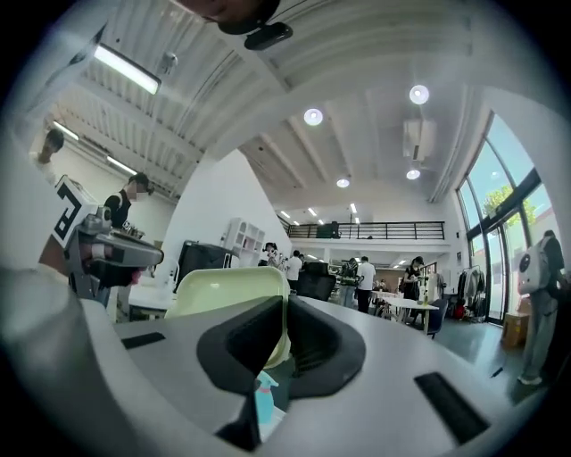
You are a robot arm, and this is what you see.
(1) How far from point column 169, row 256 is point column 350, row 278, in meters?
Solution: 3.817 m
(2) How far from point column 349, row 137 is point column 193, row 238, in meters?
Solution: 5.610 m
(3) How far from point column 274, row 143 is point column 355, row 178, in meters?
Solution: 4.208 m
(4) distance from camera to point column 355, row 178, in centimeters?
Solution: 603.8 cm
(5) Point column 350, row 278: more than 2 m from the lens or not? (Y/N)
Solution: Y
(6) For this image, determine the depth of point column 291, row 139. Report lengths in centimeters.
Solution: 487.0 cm
